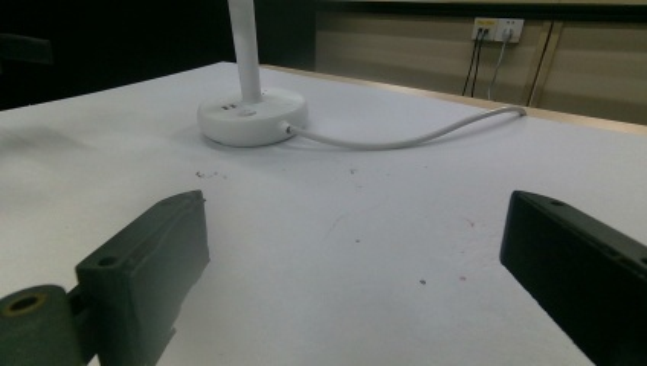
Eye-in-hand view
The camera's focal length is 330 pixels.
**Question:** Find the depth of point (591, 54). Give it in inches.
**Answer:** 45.5 inches.

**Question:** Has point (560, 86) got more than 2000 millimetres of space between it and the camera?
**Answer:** No.

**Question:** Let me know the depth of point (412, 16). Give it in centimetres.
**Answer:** 143.1 centimetres.

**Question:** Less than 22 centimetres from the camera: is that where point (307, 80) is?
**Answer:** No.

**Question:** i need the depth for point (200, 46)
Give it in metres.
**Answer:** 0.915 metres.

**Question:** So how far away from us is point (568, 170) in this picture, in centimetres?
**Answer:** 27.4 centimetres.

